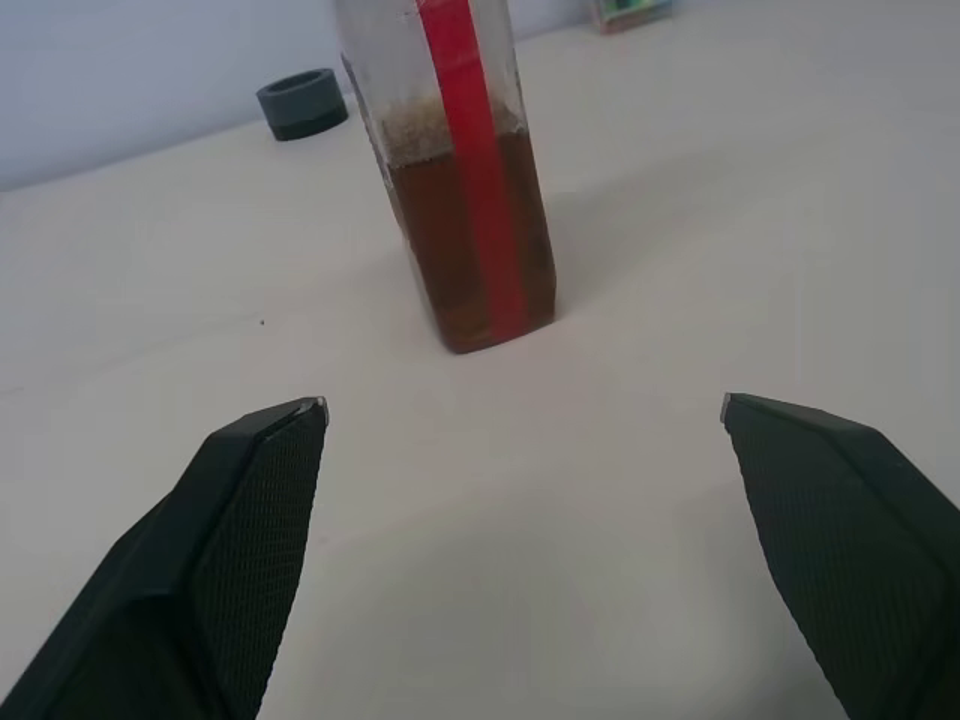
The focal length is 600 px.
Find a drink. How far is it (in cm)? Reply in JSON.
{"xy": [464, 240], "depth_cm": 17.2}
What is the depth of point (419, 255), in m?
0.176
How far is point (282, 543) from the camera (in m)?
0.080
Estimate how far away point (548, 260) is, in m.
0.185
